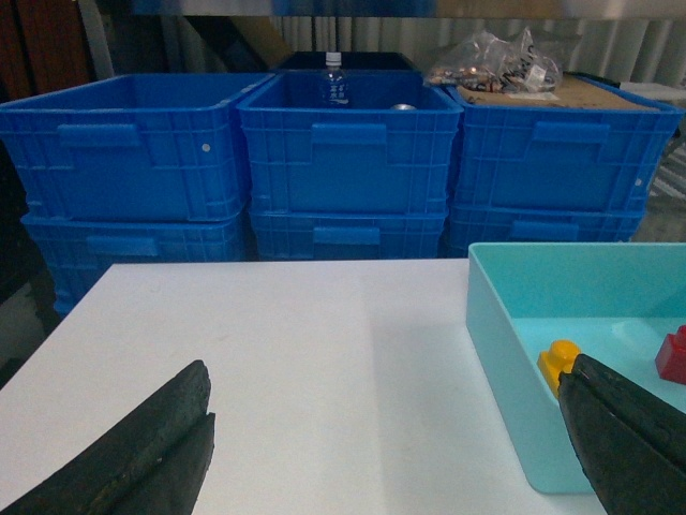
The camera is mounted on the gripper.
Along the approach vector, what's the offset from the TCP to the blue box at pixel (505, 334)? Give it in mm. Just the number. 210
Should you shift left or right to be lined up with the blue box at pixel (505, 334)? right
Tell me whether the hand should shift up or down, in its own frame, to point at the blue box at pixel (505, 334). down
